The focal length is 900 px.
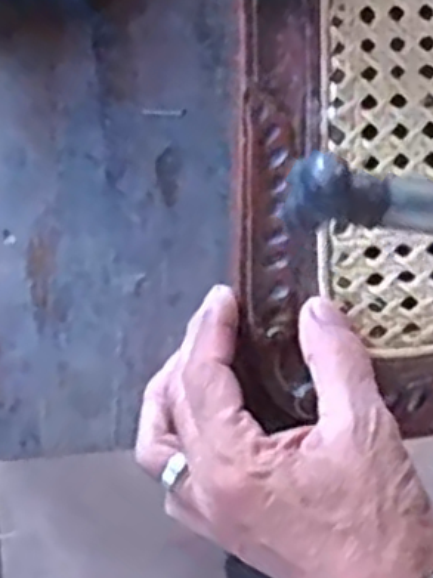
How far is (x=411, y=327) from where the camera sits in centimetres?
40.9

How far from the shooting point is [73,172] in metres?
0.434

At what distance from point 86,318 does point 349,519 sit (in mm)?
157

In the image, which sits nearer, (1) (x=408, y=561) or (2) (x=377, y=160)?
(1) (x=408, y=561)

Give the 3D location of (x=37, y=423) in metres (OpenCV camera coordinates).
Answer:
(-0.083, 0.063, 0.418)

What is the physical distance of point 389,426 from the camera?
1.176 ft

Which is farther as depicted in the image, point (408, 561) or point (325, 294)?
point (325, 294)

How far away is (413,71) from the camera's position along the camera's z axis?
1.352 feet

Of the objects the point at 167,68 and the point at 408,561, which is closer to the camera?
the point at 408,561

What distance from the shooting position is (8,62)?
434 millimetres

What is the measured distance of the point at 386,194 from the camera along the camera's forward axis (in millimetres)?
319

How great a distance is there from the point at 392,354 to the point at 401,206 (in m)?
0.105

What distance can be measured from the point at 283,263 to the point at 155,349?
76mm

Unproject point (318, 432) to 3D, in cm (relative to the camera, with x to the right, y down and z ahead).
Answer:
(4.0, 5.6, 36.4)

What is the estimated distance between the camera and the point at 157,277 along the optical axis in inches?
17.06

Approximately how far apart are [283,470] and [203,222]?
0.135m

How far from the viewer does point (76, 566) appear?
3.506 ft

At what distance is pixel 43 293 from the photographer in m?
0.424

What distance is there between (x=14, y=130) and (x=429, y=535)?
0.850 ft

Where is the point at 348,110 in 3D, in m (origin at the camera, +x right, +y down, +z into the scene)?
(0.059, -0.080, 0.410)
